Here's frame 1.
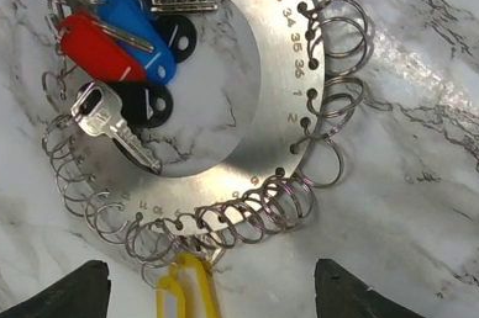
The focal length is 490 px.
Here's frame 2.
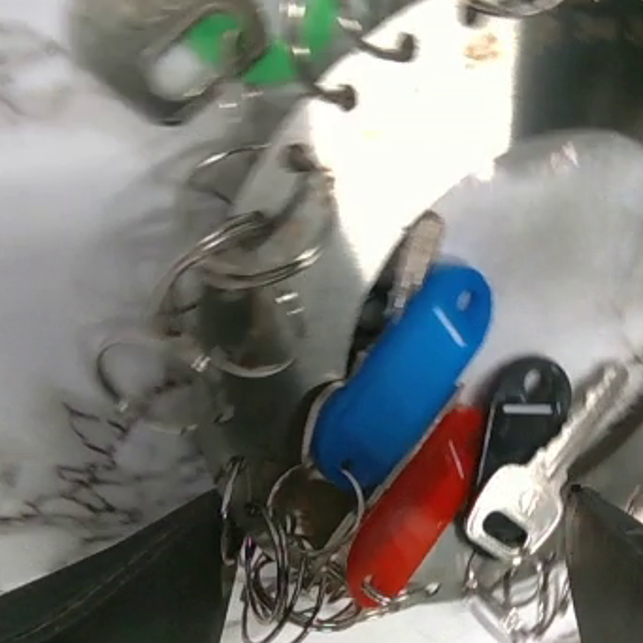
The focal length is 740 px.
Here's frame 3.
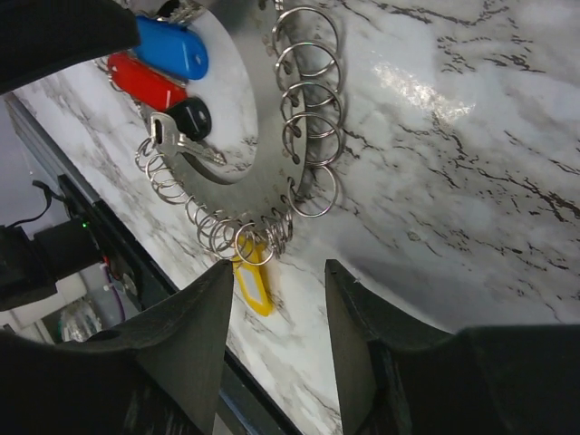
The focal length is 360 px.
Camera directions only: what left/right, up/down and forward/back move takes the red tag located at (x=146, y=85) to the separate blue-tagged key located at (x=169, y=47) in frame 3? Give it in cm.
2.0 centimetres right, 1.0 centimetres up and 2.1 centimetres back
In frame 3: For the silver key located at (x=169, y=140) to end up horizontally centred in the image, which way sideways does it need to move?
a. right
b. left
a
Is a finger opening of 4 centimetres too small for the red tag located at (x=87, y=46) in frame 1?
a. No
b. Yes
a
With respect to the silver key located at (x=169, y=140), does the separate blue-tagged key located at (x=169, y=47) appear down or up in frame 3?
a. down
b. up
b
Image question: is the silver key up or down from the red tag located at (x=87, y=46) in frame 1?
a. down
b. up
a
